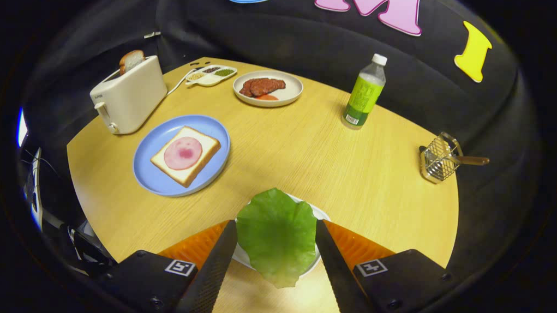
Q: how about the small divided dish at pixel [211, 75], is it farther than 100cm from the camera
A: no
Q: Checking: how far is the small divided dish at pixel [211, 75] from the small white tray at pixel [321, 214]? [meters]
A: ~0.598m
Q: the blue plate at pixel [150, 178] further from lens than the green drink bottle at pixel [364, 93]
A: no
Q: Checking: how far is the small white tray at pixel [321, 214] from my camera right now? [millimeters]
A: ~246mm
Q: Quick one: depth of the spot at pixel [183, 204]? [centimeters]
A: ~25.6cm
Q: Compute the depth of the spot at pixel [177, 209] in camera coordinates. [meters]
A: ~0.248m
